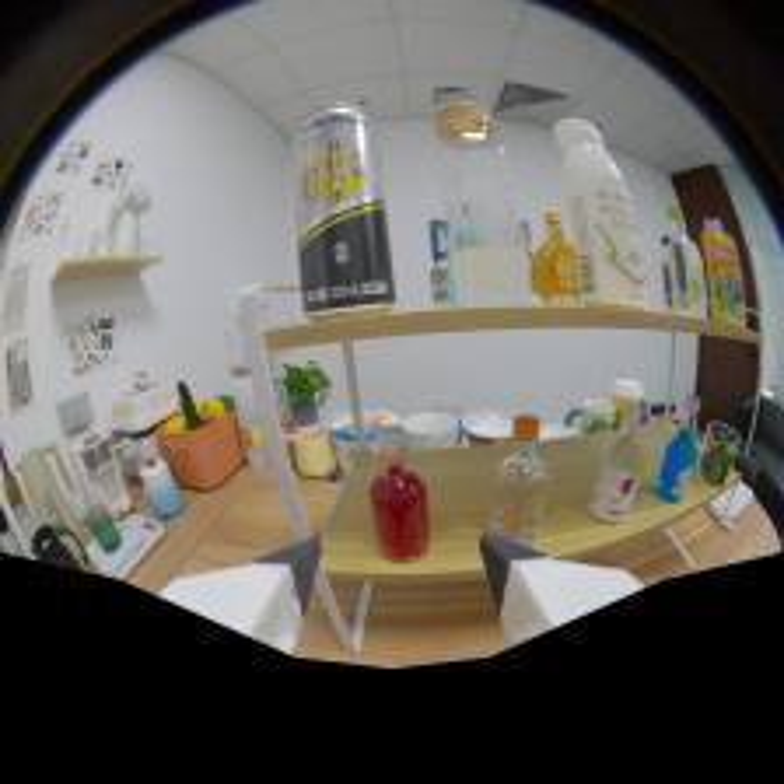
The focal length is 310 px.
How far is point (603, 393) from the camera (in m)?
1.92
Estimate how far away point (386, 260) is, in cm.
15.8
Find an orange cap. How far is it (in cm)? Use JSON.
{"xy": [526, 428], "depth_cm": 17.9}
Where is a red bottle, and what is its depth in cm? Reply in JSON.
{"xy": [397, 495], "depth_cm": 18.2}
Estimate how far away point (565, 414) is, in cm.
199.9
